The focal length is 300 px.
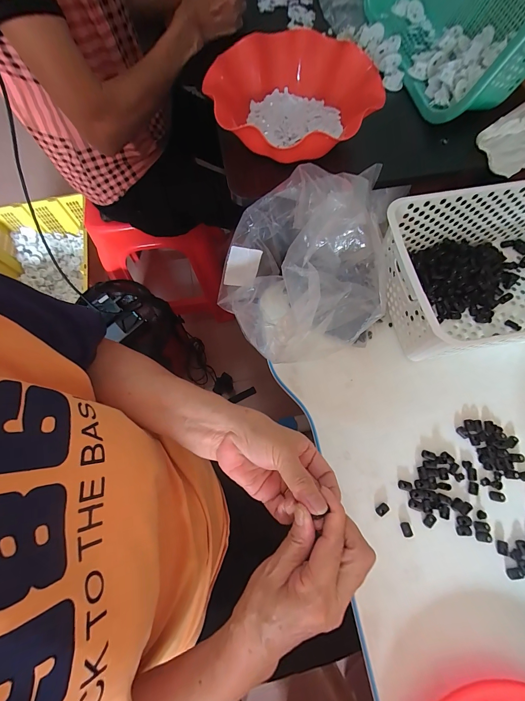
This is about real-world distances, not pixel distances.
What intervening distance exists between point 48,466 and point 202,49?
28.09 inches

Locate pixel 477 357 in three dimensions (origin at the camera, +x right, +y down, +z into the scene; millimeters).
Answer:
(324, 10, 455)

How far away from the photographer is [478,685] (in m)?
0.299

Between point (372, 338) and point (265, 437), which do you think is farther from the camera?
point (372, 338)

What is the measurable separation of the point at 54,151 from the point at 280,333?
2.119ft

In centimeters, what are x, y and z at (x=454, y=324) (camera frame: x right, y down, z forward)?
(29.1, -4.0, 45.8)

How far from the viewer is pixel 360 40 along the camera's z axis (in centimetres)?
55.8

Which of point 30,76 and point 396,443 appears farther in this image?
point 30,76

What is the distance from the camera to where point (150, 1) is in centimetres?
71.8

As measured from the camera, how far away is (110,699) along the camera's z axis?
0.641 ft

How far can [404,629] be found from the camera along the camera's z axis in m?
0.326

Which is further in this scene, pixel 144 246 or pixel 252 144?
pixel 144 246

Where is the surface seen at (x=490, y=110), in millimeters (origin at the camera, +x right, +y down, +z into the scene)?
(375, -395, 499)

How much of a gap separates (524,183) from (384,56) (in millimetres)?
337

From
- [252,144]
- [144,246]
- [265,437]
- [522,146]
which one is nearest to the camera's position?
[265,437]

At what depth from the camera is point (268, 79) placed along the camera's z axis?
18.54 inches

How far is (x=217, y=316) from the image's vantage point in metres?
1.050

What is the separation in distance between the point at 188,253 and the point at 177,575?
74.0 cm

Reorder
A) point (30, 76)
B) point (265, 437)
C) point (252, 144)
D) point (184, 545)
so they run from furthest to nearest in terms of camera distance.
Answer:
point (30, 76)
point (252, 144)
point (184, 545)
point (265, 437)

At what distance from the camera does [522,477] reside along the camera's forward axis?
0.385m

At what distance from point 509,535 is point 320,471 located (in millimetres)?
273

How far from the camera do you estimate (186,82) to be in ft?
1.911

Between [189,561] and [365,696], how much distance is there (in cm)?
64.4
